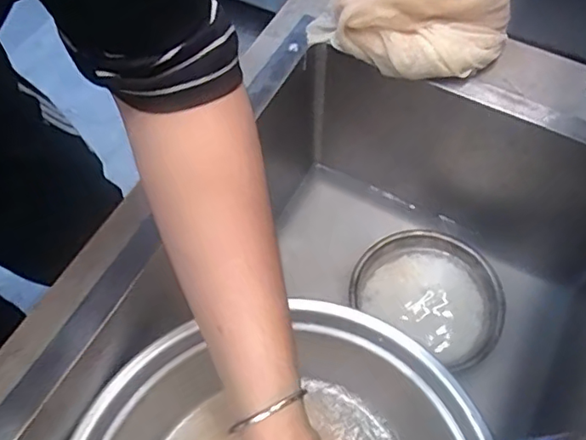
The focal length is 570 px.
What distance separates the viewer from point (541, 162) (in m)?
0.744

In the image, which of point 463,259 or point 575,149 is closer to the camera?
point 575,149

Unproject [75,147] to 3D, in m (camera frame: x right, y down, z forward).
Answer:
(-0.259, -0.086, 0.703)

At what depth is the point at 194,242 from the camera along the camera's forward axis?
0.373 metres

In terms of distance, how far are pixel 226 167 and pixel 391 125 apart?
1.275 feet

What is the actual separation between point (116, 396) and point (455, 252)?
486 mm

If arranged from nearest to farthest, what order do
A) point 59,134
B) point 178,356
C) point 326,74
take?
point 178,356, point 59,134, point 326,74

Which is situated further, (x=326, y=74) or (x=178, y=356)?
(x=326, y=74)

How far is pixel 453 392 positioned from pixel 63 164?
0.511 meters

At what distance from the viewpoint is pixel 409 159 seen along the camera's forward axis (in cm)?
89.4

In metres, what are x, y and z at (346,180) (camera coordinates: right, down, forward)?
(0.086, -0.062, 0.904)

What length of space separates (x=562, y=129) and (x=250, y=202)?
416 millimetres

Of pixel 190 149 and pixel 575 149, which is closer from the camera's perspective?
pixel 190 149

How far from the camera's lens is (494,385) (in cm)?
84.0

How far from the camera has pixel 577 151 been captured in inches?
27.09

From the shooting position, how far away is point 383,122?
2.374 ft

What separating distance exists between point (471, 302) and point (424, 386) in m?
0.214

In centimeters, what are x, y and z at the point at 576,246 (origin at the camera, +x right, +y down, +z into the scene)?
(37.8, 3.5, 73.5)

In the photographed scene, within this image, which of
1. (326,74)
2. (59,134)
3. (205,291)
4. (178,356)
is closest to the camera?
(205,291)

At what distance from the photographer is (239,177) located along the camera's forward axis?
1.235 ft

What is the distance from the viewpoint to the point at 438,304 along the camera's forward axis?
2.586ft

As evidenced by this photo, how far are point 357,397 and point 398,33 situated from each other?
0.448m

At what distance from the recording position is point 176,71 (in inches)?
14.28
